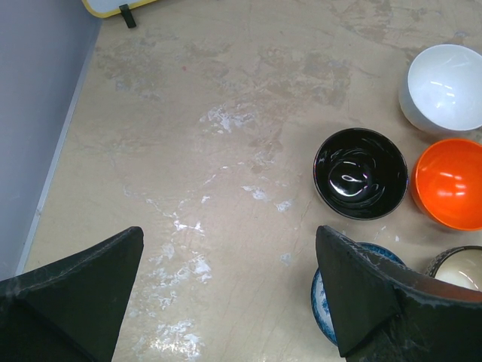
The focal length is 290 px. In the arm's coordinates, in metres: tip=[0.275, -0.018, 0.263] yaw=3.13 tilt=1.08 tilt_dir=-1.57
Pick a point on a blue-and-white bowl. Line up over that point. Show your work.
Blue-and-white bowl: pixel (320, 308)
Going straight down, the gripper lands at: (238, 247)
Error right in the image ≈ 0.096 m
Error up in the image ≈ -0.070 m
Image right, in the arm's axes = (cos(yaw), sin(yaw)) = (cos(3.13), sin(3.13)) = (-1.000, 0.012)
Image up, in the arm's axes = (-sin(yaw), cos(yaw)) = (-0.012, -1.000)
Move = error right · image right + error up · image up = 0.096 · (-1.000, 0.012) + (-0.070) · (-0.012, -1.000) = (-0.095, 0.071) m
Goal = tip + move = (0.275, -0.018) + (-0.095, 0.071) = (0.180, 0.053) m
Length of the move = √((-0.095)² + 0.071²) = 0.119 m
Lined up to begin with (within 0.02 m)? 0.119 ≥ 0.02, so no
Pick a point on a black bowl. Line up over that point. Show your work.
Black bowl: pixel (360, 173)
Going straight down, the gripper lands at: (238, 247)
Error right in the image ≈ 0.160 m
Error up in the image ≈ 0.095 m
Image right, in the arm's axes = (cos(yaw), sin(yaw)) = (cos(3.13), sin(3.13)) = (-1.000, 0.012)
Image up, in the arm's axes = (-sin(yaw), cos(yaw)) = (-0.012, -1.000)
Move = error right · image right + error up · image up = 0.160 · (-1.000, 0.012) + 0.095 · (-0.012, -1.000) = (-0.161, -0.093) m
Goal = tip + move = (0.275, -0.018) + (-0.161, -0.093) = (0.114, -0.111) m
Length of the move = √((-0.161)² + (-0.093)²) = 0.186 m
Lined up to begin with (within 0.02 m)? 0.186 ≥ 0.02, so no
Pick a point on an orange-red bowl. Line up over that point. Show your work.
Orange-red bowl: pixel (446, 182)
Going straight down, the gripper lands at: (238, 247)
Error right in the image ≈ 0.271 m
Error up in the image ≈ 0.081 m
Image right, in the arm's axes = (cos(yaw), sin(yaw)) = (cos(3.13), sin(3.13)) = (-1.000, 0.012)
Image up, in the arm's axes = (-sin(yaw), cos(yaw)) = (-0.012, -1.000)
Move = error right · image right + error up · image up = 0.271 · (-1.000, 0.012) + 0.081 · (-0.012, -1.000) = (-0.272, -0.078) m
Goal = tip + move = (0.275, -0.018) + (-0.272, -0.078) = (0.003, -0.096) m
Length of the move = √((-0.272)² + (-0.078)²) = 0.283 m
Lined up to begin with (within 0.02 m)? 0.283 ≥ 0.02, so no
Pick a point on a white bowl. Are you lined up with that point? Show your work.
White bowl: pixel (440, 90)
Going straight down, the gripper lands at: (238, 247)
Error right in the image ≈ 0.279 m
Error up in the image ≈ 0.210 m
Image right, in the arm's axes = (cos(yaw), sin(yaw)) = (cos(3.13), sin(3.13)) = (-1.000, 0.012)
Image up, in the arm's axes = (-sin(yaw), cos(yaw)) = (-0.012, -1.000)
Move = error right · image right + error up · image up = 0.279 · (-1.000, 0.012) + 0.210 · (-0.012, -1.000) = (-0.282, -0.207) m
Goal = tip + move = (0.275, -0.018) + (-0.282, -0.207) = (-0.007, -0.225) m
Length of the move = √((-0.282)² + (-0.207)²) = 0.350 m
Lined up (within 0.02 m)? 0.350 ≥ 0.02, so no
